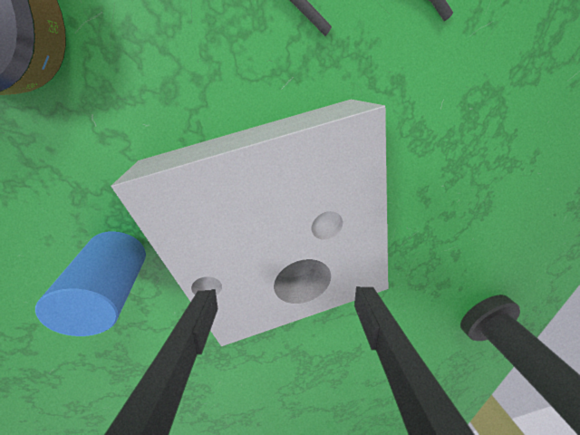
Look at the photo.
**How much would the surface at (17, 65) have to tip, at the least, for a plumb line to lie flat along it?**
45 deg.

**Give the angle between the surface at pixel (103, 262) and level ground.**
90 deg.

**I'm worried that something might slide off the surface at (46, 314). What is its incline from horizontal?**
0 deg.

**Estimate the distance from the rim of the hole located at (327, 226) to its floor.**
0.6 centimeters.

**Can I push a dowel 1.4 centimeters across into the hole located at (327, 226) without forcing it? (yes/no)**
Yes.

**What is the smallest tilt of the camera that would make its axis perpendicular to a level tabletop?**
32 deg.

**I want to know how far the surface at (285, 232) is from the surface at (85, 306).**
13.7 centimeters.

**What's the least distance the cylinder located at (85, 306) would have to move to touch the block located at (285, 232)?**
3.4 centimeters.

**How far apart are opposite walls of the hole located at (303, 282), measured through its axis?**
5.1 centimeters.

